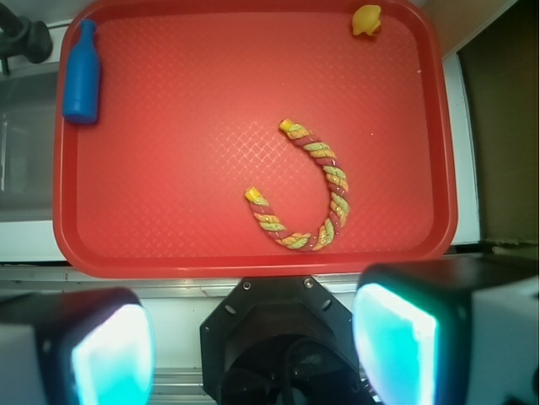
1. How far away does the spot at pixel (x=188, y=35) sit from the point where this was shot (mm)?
290 mm.
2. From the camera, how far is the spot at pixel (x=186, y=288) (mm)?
279 mm.
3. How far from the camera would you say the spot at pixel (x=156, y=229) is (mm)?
275 mm.
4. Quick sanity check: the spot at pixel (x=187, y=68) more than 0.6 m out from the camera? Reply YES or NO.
NO.
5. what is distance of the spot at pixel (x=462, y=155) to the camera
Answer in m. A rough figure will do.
0.30 m.
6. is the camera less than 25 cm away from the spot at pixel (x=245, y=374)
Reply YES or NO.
YES.
